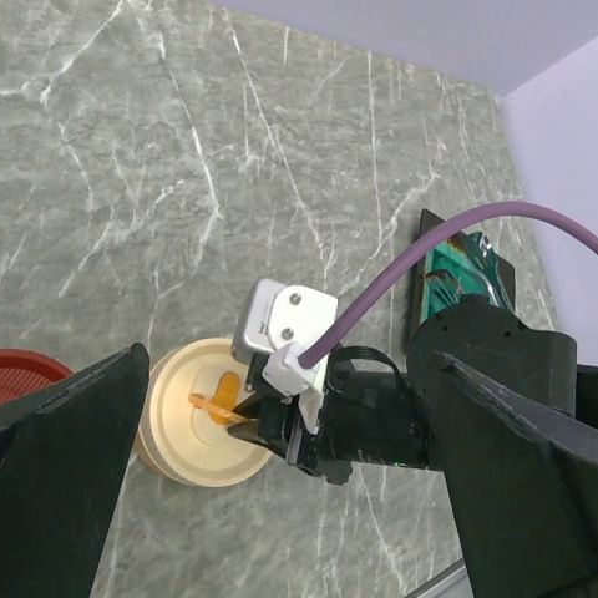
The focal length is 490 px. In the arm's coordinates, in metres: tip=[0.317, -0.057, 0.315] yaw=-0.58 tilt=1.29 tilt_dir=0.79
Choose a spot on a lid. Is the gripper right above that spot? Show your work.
Lid: pixel (192, 449)
Spot straight below the gripper: (83, 427)
Gap right in the image: about 0.068 m
Gap up in the image: about -0.015 m
Image right, in the arm's axes = (cos(yaw), sin(yaw)) = (cos(-0.58), sin(-0.58)) = (0.836, -0.548)
Image up, in the arm's axes = (-sin(yaw), cos(yaw)) = (0.548, 0.836)
Move = gap right * image right + gap up * image up = 0.068 * (0.836, -0.548) + (-0.015) * (0.548, 0.836) = (0.049, -0.050) m
Target = tip + move = (0.317, -0.057) + (0.049, -0.050) = (0.366, -0.107) m
Length of the move = sqrt(0.049^2 + (-0.050)^2) = 0.070 m
Lined up (within 0.02 m)? 0.070 >= 0.02, so no
